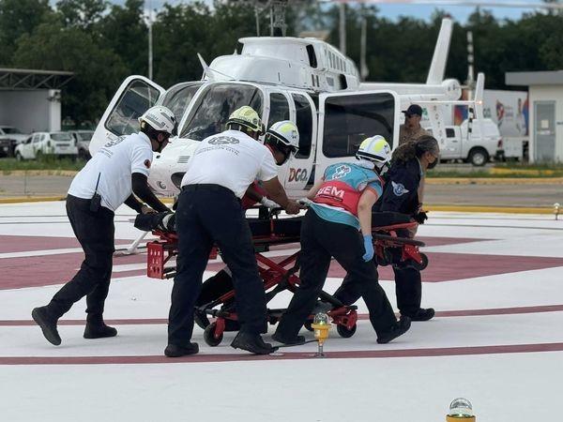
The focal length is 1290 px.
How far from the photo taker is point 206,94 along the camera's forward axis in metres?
18.5

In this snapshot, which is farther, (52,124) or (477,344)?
(52,124)

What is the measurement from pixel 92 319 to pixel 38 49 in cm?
6246

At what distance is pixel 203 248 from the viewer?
9859 mm

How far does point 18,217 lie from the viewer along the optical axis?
23.9 m

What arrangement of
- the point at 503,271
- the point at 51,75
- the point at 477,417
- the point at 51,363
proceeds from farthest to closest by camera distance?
the point at 51,75 > the point at 503,271 > the point at 51,363 > the point at 477,417

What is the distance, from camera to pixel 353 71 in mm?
24391

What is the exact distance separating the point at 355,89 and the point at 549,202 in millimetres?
6648

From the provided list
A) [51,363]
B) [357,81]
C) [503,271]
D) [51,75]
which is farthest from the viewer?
[51,75]

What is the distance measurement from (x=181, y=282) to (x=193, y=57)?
59713 millimetres

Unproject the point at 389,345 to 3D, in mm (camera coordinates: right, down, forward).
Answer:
(863, 1072, 10289)

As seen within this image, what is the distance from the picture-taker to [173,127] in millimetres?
10750

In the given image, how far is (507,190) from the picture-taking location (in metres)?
32.9

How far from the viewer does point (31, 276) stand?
1473 centimetres

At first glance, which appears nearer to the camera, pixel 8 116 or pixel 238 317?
pixel 238 317

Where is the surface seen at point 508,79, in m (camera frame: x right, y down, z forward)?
(8.39, -4.88, 47.84)

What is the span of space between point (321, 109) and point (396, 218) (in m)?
8.72

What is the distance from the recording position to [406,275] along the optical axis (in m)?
11.6

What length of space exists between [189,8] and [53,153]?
19.4 metres

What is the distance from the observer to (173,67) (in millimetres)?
68875

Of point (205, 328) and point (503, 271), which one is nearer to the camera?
point (205, 328)

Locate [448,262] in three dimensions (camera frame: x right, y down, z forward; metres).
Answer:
(2.12, 0.65, 16.38)

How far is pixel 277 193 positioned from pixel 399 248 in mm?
1294
